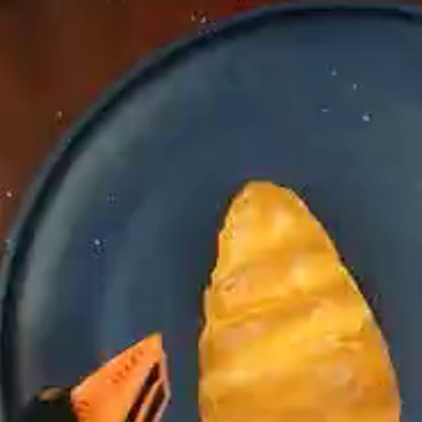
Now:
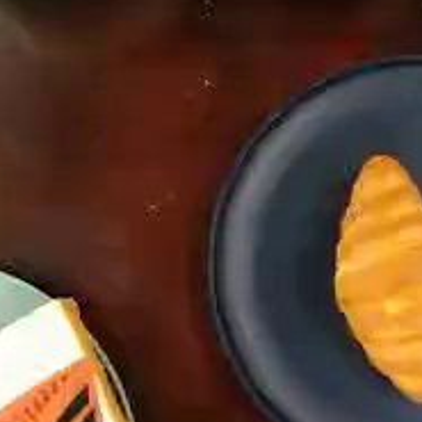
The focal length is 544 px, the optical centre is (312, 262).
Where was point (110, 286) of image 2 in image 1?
out of view
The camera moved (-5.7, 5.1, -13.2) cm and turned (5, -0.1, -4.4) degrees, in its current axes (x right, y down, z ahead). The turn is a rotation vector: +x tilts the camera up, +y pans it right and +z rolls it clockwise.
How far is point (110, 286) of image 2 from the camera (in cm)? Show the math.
Match in image 1: out of view, so can't triangulate
Depth ≈ 34.0 cm
